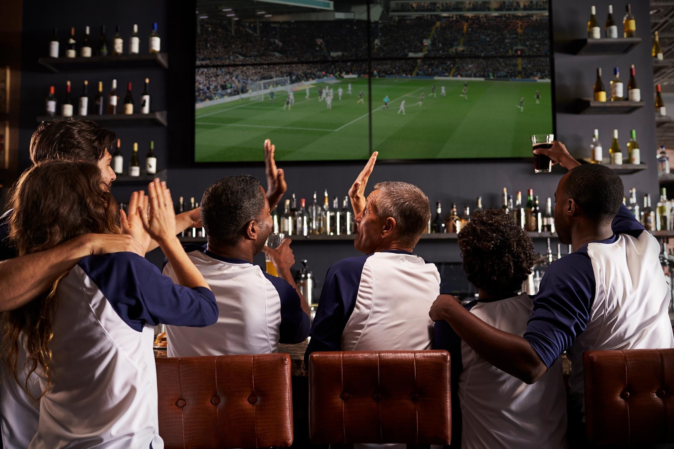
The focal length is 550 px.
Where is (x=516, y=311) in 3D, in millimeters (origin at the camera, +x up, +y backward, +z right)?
(-223, -1412, 461)

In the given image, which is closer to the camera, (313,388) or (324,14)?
(313,388)

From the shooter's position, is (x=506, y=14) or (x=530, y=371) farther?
(x=506, y=14)

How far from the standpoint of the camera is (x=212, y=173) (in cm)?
435

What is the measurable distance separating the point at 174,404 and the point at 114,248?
0.43 metres

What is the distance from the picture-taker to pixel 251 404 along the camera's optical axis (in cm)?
129

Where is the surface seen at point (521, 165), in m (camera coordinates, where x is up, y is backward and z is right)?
(0.45, -4.18, 1.40)

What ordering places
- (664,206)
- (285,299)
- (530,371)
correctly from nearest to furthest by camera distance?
1. (530,371)
2. (285,299)
3. (664,206)

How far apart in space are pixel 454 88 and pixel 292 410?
338cm

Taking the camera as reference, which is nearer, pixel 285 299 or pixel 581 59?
pixel 285 299

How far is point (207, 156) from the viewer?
14.1ft

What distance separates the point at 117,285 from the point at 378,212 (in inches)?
34.5

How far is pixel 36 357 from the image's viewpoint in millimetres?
1076

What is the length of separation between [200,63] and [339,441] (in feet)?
12.0

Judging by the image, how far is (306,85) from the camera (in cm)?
430

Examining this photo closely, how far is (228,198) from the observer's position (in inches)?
63.2

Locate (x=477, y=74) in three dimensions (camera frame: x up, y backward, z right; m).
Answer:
(1.14, -4.18, 1.06)

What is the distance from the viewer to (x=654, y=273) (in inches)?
57.6

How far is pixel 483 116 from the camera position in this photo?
163 inches

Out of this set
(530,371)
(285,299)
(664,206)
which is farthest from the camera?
(664,206)

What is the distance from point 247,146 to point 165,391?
3.19 meters

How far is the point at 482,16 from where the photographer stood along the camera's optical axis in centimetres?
418

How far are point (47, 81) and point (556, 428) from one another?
4.53 metres
